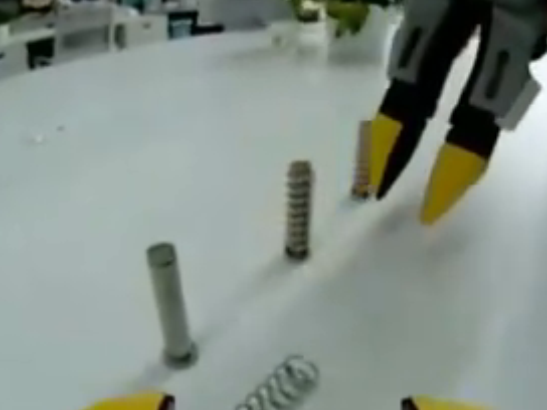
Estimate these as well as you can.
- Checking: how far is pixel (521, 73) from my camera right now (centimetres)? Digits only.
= 17.8
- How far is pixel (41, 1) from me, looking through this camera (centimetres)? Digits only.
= 336.0
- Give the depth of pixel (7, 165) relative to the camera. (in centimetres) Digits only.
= 39.1
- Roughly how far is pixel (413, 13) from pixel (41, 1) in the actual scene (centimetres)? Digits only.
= 434.9
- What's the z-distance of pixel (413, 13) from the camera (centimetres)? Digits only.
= 21.8
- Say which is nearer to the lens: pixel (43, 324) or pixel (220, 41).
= pixel (43, 324)
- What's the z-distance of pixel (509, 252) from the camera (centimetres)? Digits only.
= 25.0
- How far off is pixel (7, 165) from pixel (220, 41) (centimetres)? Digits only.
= 87.8
